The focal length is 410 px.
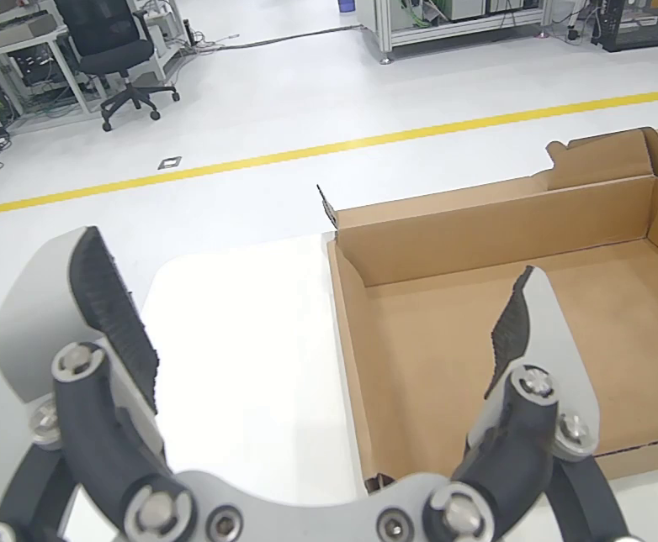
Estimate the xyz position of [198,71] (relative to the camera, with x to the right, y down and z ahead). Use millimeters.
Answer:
(-1149, -1760, 3360)

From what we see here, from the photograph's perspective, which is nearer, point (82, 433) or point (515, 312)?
point (82, 433)

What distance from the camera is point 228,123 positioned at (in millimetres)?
2509

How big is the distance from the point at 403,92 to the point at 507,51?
891 mm

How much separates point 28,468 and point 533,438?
9.6cm

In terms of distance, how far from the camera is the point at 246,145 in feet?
7.44

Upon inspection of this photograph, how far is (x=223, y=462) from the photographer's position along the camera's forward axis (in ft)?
1.03

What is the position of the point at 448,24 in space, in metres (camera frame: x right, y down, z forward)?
(0.839, -1.727, 2.719)

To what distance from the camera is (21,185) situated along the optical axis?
2.42m

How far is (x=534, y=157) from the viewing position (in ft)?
5.96

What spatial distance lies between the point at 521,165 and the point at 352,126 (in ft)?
3.06

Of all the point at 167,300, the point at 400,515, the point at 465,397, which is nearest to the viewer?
the point at 400,515

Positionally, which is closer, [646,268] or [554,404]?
[554,404]

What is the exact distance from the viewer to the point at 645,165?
0.39 metres

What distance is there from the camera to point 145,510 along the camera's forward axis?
6.1cm

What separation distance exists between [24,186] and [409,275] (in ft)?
9.45

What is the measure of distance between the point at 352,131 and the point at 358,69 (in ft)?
2.99

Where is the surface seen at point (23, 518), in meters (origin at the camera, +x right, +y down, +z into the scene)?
(-0.055, 0.045, 0.069)

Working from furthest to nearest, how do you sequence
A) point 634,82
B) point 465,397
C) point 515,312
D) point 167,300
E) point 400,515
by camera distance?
1. point 634,82
2. point 167,300
3. point 465,397
4. point 515,312
5. point 400,515

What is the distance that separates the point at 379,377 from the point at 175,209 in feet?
6.07

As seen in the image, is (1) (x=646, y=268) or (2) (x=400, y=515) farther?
(1) (x=646, y=268)

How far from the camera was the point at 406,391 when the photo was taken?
32.5cm

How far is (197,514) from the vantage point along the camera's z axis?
2.47 inches
